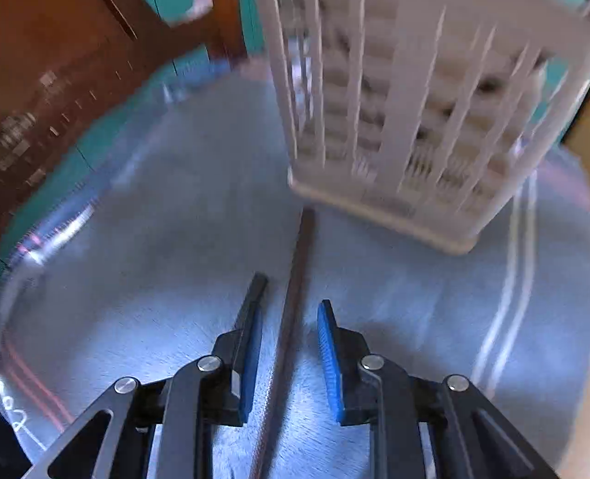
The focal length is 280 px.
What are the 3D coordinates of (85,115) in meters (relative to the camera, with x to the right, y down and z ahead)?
(-0.149, -0.089, 0.147)

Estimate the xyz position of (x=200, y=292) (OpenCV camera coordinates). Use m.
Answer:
(-0.055, 0.030, 0.156)

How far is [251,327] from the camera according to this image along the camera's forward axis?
10.0cm

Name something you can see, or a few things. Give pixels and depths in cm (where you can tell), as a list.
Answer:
- white slotted plastic utensil basket (411, 123): 10.0 cm
- round glass-topped desk (158, 262)

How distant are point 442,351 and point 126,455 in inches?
5.72

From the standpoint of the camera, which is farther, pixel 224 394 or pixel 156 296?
pixel 156 296

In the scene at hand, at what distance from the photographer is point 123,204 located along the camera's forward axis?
0.587 ft

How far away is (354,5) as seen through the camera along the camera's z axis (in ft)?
0.221

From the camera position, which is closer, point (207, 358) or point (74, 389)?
point (207, 358)

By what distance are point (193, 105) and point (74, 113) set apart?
10.5 centimetres

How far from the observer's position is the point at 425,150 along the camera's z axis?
0.353 ft

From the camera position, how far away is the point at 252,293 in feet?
0.497

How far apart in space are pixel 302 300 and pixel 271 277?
0.073 feet

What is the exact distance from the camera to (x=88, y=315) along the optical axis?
14.3 centimetres

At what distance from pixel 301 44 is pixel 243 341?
11.2 centimetres

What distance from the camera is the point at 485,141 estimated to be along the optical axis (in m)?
0.087

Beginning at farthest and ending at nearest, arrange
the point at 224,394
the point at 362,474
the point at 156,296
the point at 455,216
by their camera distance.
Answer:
the point at 156,296 → the point at 455,216 → the point at 362,474 → the point at 224,394

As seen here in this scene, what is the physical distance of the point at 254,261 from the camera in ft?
0.539
